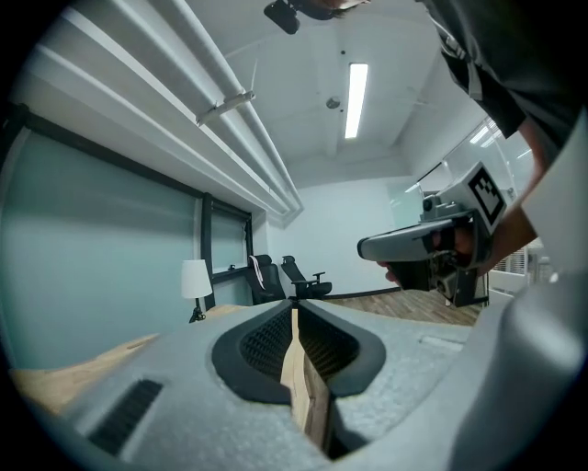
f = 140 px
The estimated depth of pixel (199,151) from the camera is 0.90 meters.
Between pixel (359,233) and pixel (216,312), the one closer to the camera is pixel (216,312).
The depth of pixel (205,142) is 0.85 meters.
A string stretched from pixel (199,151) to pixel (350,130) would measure 2.02 meters.
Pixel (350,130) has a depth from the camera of 1.72 meters.
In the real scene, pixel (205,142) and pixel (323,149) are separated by 2.81 meters, point to point.
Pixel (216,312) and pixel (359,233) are 2.75 meters apart.
